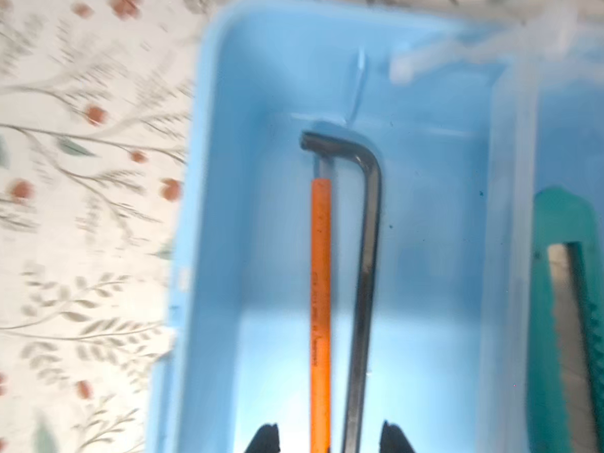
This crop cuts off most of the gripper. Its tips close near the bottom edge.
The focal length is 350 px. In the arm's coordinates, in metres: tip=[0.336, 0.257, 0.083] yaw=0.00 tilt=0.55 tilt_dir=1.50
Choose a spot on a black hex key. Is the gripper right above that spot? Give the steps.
Black hex key: pixel (361, 293)
Going straight down, the gripper lands at: (320, 369)
Offset right in the picture ≈ 0.021 m
Offset up in the picture ≈ 0.035 m
Picture right, in the arm's axes = (cos(yaw), sin(yaw)) = (cos(0.00), sin(0.00)) = (1.000, 0.000)
Picture up, in the arm's axes = (-sin(yaw), cos(yaw)) = (0.000, 1.000)
Move = offset right * picture right + offset up * picture up = 0.021 * (1.000, 0.000) + 0.035 * (0.000, 1.000) = (0.021, 0.035) m
New position = tip + move = (0.336, 0.257) + (0.021, 0.035) = (0.357, 0.292) m
Length of the move = sqrt(0.021^2 + 0.035^2) = 0.041 m
Lined up (within 0.02 m)? 0.041 >= 0.02, so no
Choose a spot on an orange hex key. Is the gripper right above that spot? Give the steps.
Orange hex key: pixel (320, 320)
Going straight down, the gripper lands at: (320, 369)
Offset right in the picture ≈ 0.000 m
Offset up in the picture ≈ 0.023 m
Picture right, in the arm's axes = (cos(yaw), sin(yaw)) = (cos(0.00), sin(0.00)) = (1.000, 0.000)
Picture up, in the arm's axes = (-sin(yaw), cos(yaw)) = (0.000, 1.000)
Move = offset right * picture right + offset up * picture up = 0.000 * (1.000, 0.000) + 0.023 * (0.000, 1.000) = (0.000, 0.023) m
New position = tip + move = (0.336, 0.257) + (0.000, 0.023) = (0.336, 0.280) m
Length of the move = sqrt(0.000^2 + 0.023^2) = 0.023 m
Lined up (within 0.02 m)? 0.023 >= 0.02, so no
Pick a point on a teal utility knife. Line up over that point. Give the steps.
Teal utility knife: pixel (576, 320)
Going straight down, the gripper lands at: (320, 369)
Offset right in the picture ≈ 0.074 m
Offset up in the picture ≈ 0.030 m
Picture right, in the arm's axes = (cos(yaw), sin(yaw)) = (cos(0.00), sin(0.00)) = (1.000, 0.000)
Picture up, in the arm's axes = (-sin(yaw), cos(yaw)) = (0.000, 1.000)
Move = offset right * picture right + offset up * picture up = 0.074 * (1.000, 0.000) + 0.030 * (0.000, 1.000) = (0.074, 0.030) m
New position = tip + move = (0.336, 0.257) + (0.074, 0.030) = (0.410, 0.287) m
Length of the move = sqrt(0.074^2 + 0.030^2) = 0.080 m
Lined up before the move (within 0.02 m)? 0.080 >= 0.02, so no
